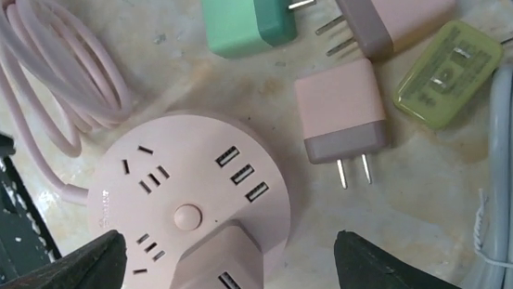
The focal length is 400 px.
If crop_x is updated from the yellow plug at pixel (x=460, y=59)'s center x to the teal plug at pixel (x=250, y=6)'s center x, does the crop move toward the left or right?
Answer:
Left.
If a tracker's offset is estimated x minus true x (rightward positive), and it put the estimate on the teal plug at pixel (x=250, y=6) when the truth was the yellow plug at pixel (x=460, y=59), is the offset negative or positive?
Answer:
Negative.
